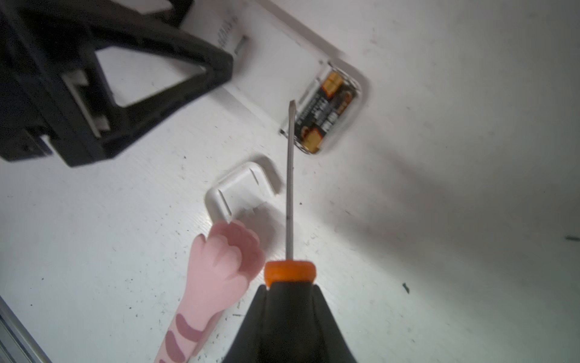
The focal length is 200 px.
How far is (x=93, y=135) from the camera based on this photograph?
0.09 meters

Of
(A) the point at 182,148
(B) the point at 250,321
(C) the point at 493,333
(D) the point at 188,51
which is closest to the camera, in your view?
(B) the point at 250,321

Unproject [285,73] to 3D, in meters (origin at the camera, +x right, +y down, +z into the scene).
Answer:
(-0.002, -0.062, 0.129)

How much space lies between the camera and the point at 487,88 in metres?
0.12

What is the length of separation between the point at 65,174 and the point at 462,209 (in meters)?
0.34

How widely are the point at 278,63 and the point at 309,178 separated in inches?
2.86

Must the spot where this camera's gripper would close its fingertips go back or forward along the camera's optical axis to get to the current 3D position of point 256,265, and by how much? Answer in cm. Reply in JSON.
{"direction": "forward", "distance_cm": 3.8}

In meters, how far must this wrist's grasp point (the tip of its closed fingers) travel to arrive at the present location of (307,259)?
0.06

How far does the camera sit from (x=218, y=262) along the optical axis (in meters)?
0.12

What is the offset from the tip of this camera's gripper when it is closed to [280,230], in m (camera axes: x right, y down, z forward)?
(-0.006, -0.015, 0.057)

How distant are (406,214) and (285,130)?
0.299 ft

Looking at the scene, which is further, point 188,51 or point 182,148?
point 182,148

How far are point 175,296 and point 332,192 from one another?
16.1cm

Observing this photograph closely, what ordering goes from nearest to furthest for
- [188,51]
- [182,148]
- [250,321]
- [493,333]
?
[250,321]
[188,51]
[493,333]
[182,148]

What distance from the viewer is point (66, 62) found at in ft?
0.22

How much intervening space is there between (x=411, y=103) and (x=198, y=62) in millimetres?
124

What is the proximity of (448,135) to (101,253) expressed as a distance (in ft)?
1.00

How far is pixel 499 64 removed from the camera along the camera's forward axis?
0.372 ft

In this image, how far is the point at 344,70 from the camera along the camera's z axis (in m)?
0.13

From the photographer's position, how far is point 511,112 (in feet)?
0.37

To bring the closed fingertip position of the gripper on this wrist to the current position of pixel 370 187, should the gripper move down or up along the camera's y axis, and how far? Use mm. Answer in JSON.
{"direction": "up", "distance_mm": 45}

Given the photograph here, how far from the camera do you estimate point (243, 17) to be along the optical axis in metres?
0.13

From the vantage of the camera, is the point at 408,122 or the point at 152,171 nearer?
the point at 408,122

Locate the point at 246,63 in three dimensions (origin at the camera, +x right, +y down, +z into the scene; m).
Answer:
(-0.028, -0.071, 0.135)

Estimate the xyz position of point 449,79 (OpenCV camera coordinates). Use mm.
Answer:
(94, -54, 120)

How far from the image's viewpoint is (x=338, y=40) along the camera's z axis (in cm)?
13.4

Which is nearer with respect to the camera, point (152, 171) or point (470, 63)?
point (470, 63)
